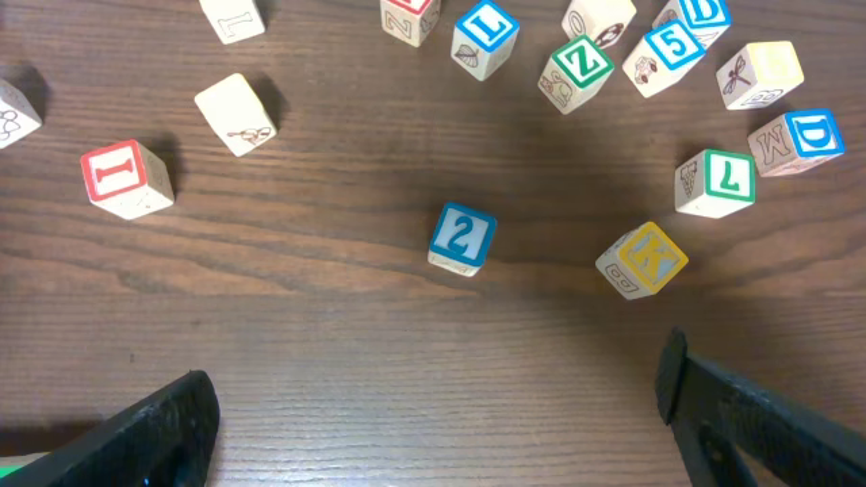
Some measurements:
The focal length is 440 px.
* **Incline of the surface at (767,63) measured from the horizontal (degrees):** 2
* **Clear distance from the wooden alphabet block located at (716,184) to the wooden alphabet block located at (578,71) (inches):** 3
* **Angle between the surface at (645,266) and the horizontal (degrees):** 3
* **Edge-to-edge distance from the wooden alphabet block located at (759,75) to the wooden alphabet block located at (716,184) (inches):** 2
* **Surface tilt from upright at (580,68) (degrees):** 88
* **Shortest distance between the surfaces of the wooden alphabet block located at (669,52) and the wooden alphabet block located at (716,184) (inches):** 2
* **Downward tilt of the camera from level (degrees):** 76
